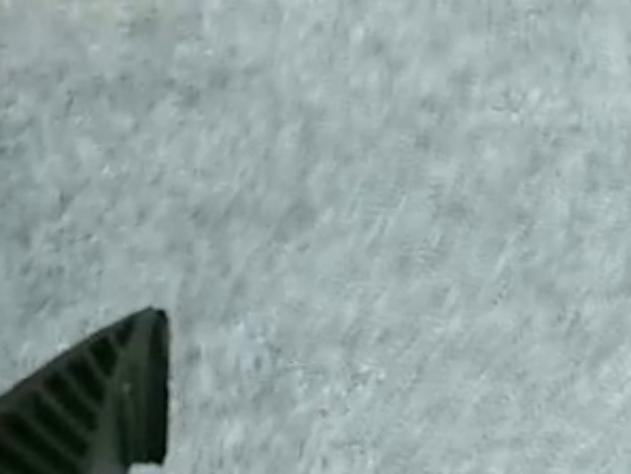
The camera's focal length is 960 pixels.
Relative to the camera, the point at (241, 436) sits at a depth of 27.1 centimetres.
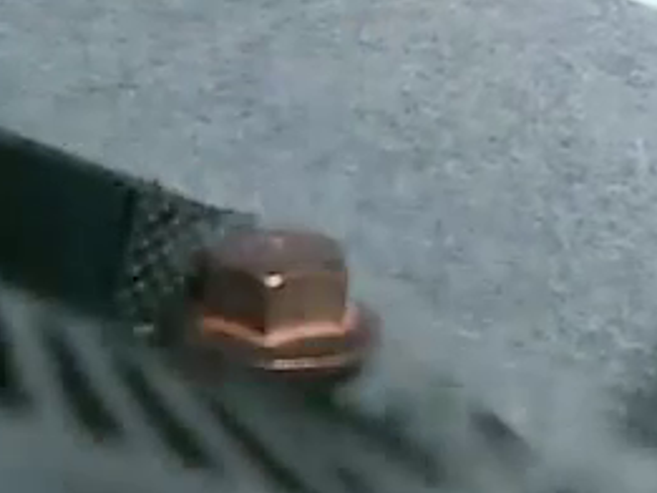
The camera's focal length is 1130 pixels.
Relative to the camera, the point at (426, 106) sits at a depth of 41.6 centimetres.
